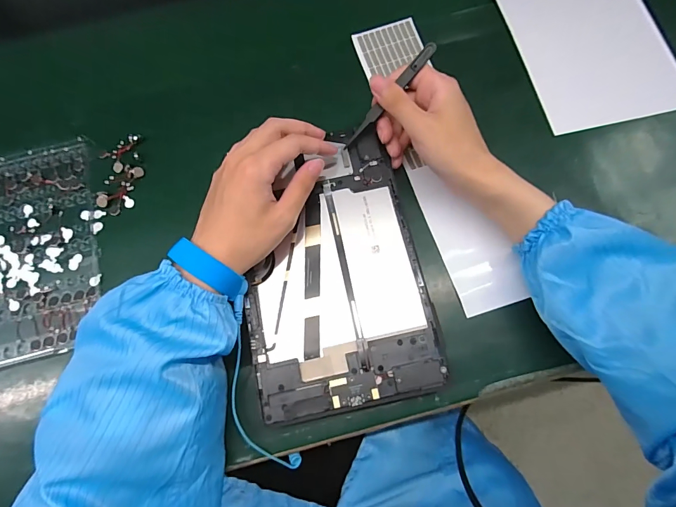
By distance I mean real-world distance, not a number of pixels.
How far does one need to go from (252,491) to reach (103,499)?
0.248m

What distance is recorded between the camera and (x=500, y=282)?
0.321 meters

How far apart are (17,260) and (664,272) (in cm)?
55.0

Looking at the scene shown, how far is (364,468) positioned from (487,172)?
346 mm

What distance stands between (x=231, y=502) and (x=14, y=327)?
0.318 m

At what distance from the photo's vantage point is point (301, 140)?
0.287 m

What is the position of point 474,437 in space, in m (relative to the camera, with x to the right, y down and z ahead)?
(0.187, 0.253, 0.502)

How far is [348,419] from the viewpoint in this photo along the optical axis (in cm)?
30.2

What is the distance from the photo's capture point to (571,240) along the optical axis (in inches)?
10.42

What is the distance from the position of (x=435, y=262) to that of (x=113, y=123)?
0.379 m

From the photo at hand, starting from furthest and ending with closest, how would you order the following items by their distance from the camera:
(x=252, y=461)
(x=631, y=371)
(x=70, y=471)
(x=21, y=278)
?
(x=21, y=278), (x=252, y=461), (x=631, y=371), (x=70, y=471)

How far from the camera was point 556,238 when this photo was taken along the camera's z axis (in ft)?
0.890

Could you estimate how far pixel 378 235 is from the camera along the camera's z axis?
0.320 metres

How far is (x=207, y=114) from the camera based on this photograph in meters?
0.562

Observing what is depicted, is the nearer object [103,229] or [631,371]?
[631,371]

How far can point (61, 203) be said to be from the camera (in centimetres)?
36.1

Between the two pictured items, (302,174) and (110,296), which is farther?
(302,174)

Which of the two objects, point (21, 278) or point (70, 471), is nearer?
point (70, 471)

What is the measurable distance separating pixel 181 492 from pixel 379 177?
29.3cm

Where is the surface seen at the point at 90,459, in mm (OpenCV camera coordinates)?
(-154, 128, 227)

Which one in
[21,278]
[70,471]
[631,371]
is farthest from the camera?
[21,278]

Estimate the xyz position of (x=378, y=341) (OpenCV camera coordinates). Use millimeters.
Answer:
(32, 70, 292)

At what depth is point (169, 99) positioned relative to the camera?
53.4cm
